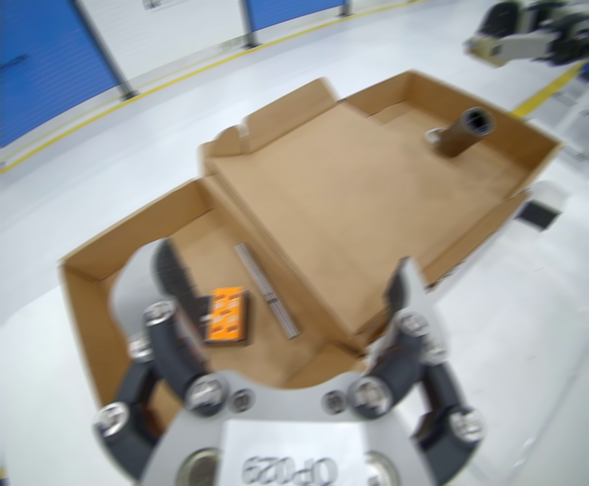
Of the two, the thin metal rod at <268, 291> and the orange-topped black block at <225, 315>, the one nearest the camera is the orange-topped black block.
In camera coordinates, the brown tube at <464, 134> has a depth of 14 inches.
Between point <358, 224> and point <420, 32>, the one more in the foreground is point <358, 224>.
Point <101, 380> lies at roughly 8 inches from the camera.
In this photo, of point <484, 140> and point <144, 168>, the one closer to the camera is point <484, 140>.
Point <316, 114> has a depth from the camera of 15 inches.
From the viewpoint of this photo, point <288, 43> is 99 inches away.
